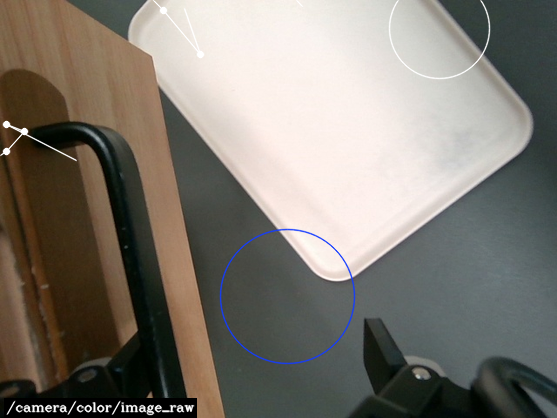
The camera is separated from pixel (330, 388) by forty-one centimetres.
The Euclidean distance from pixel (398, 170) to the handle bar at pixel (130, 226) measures thirty-one centimetres.
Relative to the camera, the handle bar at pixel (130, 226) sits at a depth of twelve centimetres.
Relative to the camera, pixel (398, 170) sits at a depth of thirty-six centimetres.
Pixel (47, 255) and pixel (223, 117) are twenty-nine centimetres apart.
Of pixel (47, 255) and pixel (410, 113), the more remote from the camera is pixel (410, 113).
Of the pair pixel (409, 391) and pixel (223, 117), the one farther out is pixel (223, 117).
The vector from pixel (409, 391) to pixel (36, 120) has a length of sixteen centimetres.
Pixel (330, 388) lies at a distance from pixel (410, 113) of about thirty-four centimetres.
